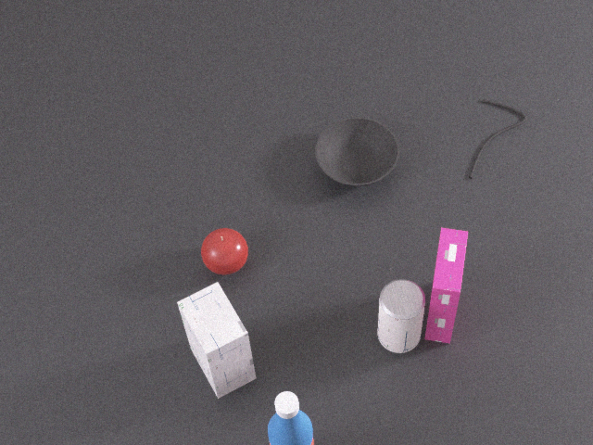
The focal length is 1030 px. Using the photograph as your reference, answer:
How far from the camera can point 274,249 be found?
1.68 meters

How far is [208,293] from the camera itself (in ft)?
4.78

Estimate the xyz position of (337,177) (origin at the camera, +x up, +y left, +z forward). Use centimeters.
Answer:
(7.6, -7.0, 173.2)

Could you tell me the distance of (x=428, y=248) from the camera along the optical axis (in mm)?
1665

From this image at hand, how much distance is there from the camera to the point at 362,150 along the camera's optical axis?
1.77 metres

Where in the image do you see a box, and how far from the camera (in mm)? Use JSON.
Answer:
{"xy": [218, 339], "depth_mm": 1418}

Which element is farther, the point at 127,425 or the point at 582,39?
the point at 582,39

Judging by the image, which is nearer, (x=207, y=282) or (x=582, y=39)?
(x=207, y=282)

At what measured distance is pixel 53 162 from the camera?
178.8 cm

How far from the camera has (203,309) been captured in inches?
56.87

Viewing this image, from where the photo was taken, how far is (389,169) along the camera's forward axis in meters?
1.72

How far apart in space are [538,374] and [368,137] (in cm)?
50.0

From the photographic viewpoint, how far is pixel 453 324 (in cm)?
152.0

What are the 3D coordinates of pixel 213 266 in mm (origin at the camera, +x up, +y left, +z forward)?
(-69, 130, 1613)

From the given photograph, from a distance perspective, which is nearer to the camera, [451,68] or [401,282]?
[401,282]

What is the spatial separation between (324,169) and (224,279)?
0.25m

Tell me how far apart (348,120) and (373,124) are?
0.04m

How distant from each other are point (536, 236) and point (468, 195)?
0.13 m
